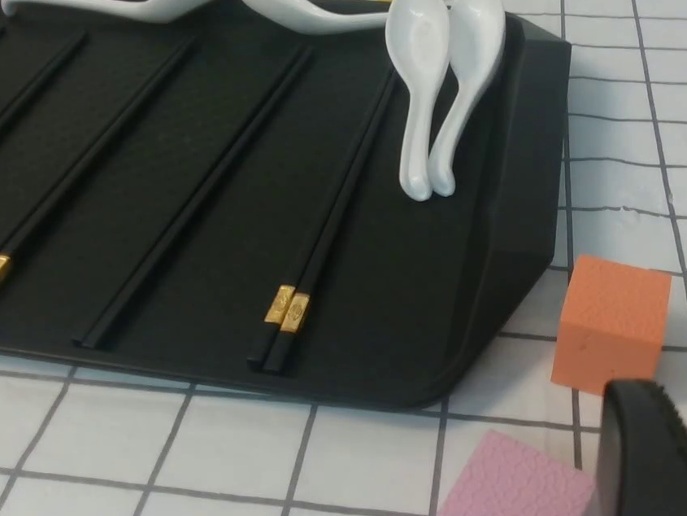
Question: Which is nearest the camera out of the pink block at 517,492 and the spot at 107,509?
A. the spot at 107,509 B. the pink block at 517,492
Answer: B.

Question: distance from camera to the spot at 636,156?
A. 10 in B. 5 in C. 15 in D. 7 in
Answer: C.

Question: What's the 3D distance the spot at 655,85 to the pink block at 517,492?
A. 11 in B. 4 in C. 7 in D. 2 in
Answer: A.

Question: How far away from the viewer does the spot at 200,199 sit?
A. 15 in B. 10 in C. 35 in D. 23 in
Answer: A.

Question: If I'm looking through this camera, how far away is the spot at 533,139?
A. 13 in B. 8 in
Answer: A.

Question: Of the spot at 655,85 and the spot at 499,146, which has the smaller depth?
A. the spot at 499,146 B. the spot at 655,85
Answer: A.

